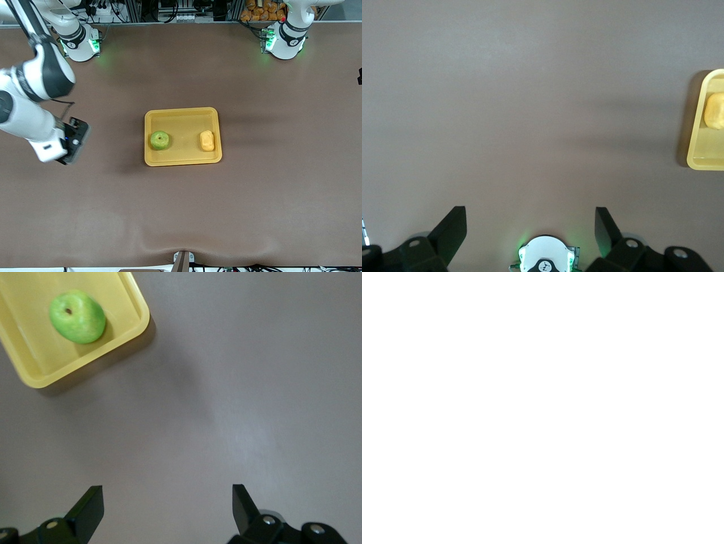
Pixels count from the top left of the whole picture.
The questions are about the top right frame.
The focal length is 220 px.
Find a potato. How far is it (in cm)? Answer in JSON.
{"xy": [715, 110], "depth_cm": 52.7}
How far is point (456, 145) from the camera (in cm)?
64.4
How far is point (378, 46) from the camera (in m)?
0.581
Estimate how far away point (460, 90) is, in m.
0.596
